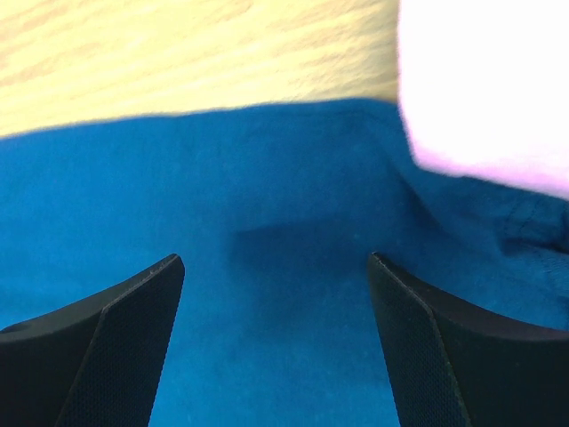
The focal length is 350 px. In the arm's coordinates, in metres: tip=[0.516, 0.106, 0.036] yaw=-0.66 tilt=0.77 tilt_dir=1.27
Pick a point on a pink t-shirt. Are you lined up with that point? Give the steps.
Pink t-shirt: pixel (484, 62)
Going straight down, the gripper lands at: (283, 253)
Gap right in the picture ≈ 0.069 m
Gap up in the picture ≈ 0.064 m
Picture right, in the arm's axes = (cos(yaw), sin(yaw)) = (cos(-0.66), sin(-0.66)) = (0.790, -0.613)
Picture up, in the arm's axes = (-sin(yaw), cos(yaw)) = (0.613, 0.790)
Move = gap right × picture right + gap up × picture up = 0.069 × (0.790, -0.613) + 0.064 × (0.613, 0.790) = (0.094, 0.008) m
New position = tip + move = (0.516, 0.106) + (0.094, 0.008) = (0.610, 0.114) m
Distance to move = √(0.094² + 0.008²) = 0.094 m
Lined up (within 0.02 m)? 0.094 ≥ 0.02, so no
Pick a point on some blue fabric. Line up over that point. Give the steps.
Blue fabric: pixel (273, 199)
Going straight down, the gripper lands at: (283, 253)
Gap right in the picture ≈ -0.005 m
Gap up in the picture ≈ 0.024 m
Picture right, in the arm's axes = (cos(yaw), sin(yaw)) = (cos(-0.66), sin(-0.66)) = (0.790, -0.613)
Picture up, in the arm's axes = (-sin(yaw), cos(yaw)) = (0.613, 0.790)
Move = gap right × picture right + gap up × picture up = -0.005 × (0.790, -0.613) + 0.024 × (0.613, 0.790) = (0.011, 0.022) m
New position = tip + move = (0.516, 0.106) + (0.011, 0.022) = (0.527, 0.128) m
Distance to move = √(0.011² + 0.022²) = 0.025 m
Lined up before moving (within 0.02 m)? 0.025 ≥ 0.02, so no
